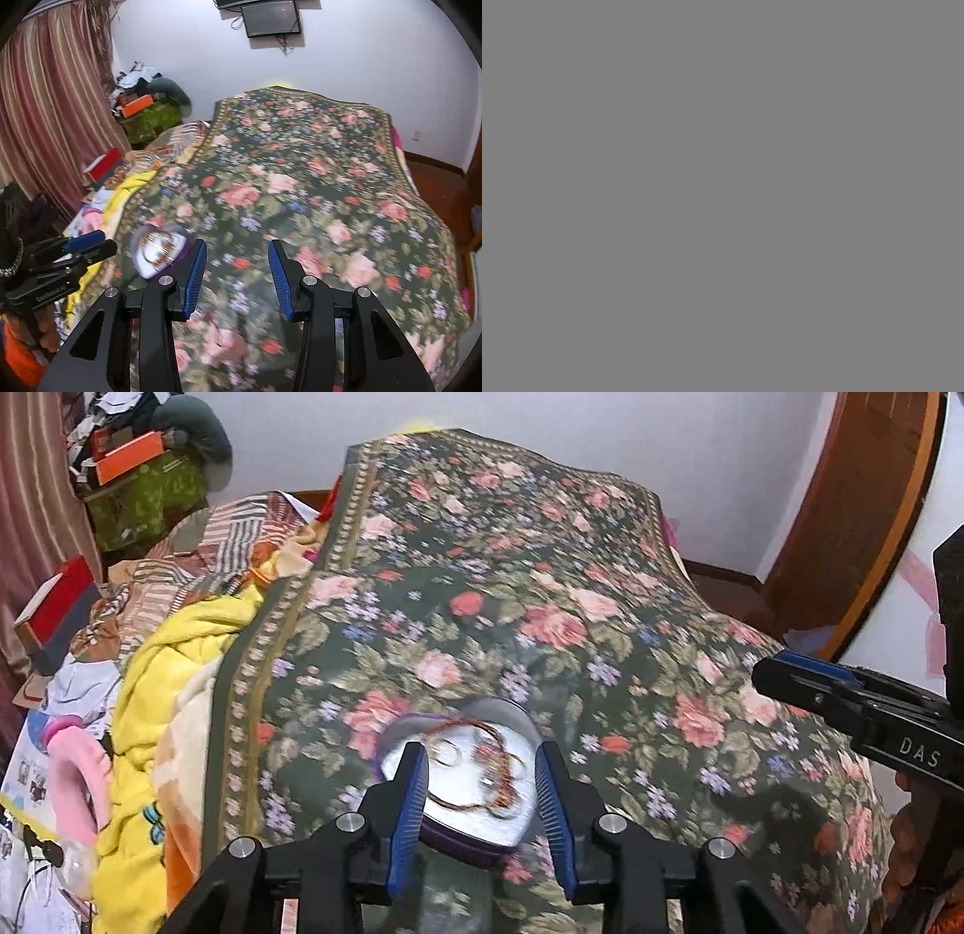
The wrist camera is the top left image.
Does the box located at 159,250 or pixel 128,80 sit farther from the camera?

pixel 128,80

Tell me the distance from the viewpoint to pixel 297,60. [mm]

around 1026 mm

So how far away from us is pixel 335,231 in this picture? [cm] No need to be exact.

around 23 cm

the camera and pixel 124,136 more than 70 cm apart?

yes

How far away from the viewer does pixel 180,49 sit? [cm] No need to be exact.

around 120 cm

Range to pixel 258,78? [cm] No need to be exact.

around 124 cm

